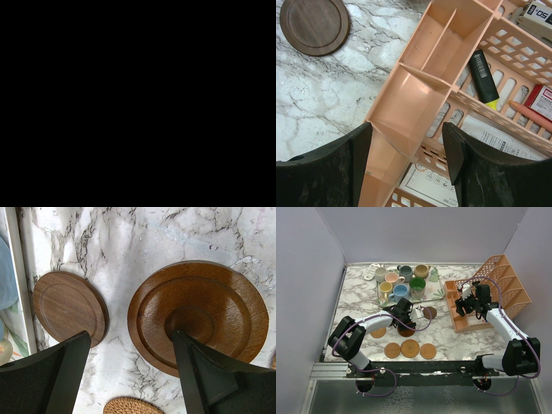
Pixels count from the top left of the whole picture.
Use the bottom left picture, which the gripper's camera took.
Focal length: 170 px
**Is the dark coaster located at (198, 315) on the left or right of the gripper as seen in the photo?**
right

